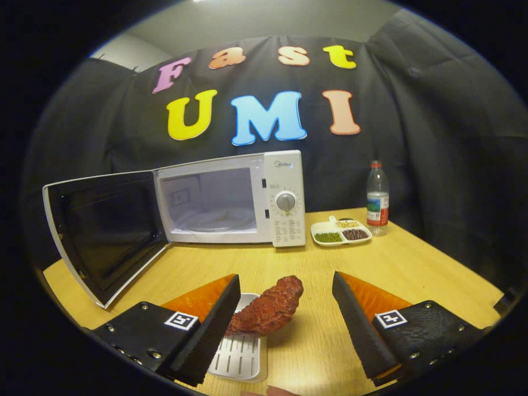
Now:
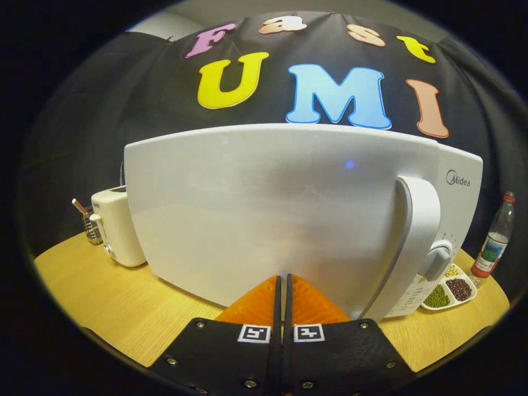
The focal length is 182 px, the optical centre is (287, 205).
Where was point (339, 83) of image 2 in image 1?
[267, 109]
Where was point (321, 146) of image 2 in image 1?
[225, 165]
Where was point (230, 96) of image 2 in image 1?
[192, 129]
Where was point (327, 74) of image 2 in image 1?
[258, 103]
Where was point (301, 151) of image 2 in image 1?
[220, 167]
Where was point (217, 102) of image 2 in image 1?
[183, 135]
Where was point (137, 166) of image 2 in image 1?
[159, 180]
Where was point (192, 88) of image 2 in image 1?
[162, 122]
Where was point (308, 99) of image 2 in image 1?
[246, 126]
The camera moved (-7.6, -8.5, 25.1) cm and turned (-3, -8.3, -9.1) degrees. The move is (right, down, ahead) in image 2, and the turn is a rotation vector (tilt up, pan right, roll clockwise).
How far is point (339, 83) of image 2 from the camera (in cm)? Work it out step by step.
Match in image 1: (267, 109)
Lens distortion: too large to triangulate
Depth by eye ≈ 45.5 cm
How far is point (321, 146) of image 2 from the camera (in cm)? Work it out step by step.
Match in image 1: (225, 165)
Lens distortion: too large to triangulate
Depth by eye ≈ 10.2 cm
